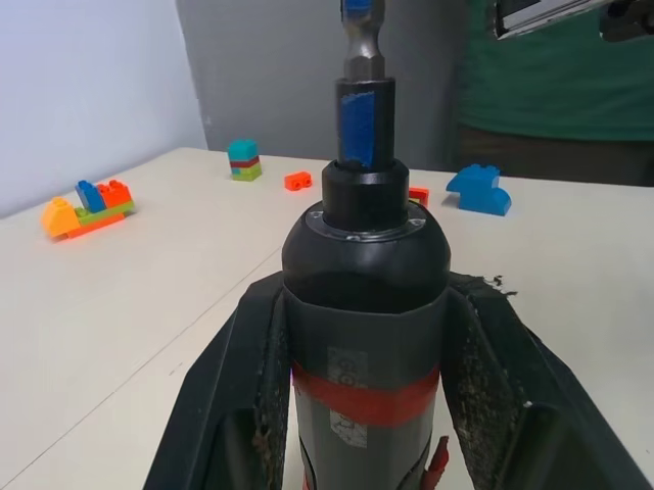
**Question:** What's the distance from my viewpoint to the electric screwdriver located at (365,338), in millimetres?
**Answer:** ~73 millimetres

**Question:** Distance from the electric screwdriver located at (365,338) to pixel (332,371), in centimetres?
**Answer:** ~1.1 centimetres

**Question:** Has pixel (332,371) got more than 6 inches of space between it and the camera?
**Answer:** no

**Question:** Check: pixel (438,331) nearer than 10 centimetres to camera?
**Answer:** yes

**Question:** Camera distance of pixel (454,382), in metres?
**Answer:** ~0.081 metres

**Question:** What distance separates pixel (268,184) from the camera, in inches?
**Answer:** ~22.4 inches

